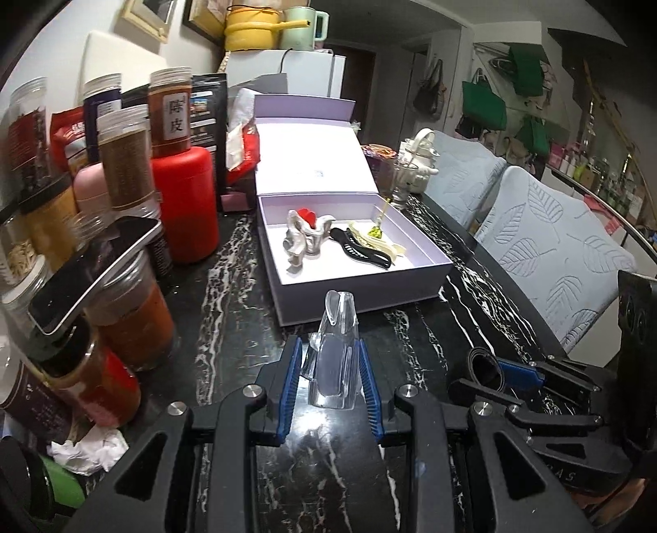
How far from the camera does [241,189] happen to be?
430 millimetres

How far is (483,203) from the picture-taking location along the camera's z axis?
704mm

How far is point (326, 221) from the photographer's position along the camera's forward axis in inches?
15.12

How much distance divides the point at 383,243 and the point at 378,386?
0.32 metres

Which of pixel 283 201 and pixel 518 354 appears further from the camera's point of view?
pixel 283 201

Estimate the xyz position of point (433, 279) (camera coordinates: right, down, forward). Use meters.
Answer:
(0.137, 0.002, 0.304)

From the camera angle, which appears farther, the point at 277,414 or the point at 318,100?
the point at 318,100

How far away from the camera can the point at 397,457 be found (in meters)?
0.17

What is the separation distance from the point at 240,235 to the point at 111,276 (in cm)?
27.2

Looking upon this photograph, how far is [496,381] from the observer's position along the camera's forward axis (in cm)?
14.2

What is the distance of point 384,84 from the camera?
2.75 meters

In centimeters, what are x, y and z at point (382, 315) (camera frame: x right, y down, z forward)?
(6.7, 4.6, 29.7)

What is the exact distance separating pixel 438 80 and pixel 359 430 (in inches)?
100.92

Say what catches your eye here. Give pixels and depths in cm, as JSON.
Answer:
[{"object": "brown jar", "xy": [171, 110], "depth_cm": 20.8}]

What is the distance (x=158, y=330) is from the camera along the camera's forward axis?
0.19m

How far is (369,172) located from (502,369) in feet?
1.40

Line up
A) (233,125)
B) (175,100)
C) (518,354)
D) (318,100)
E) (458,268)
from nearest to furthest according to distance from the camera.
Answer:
(175,100) → (518,354) → (458,268) → (318,100) → (233,125)

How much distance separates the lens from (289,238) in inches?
14.06
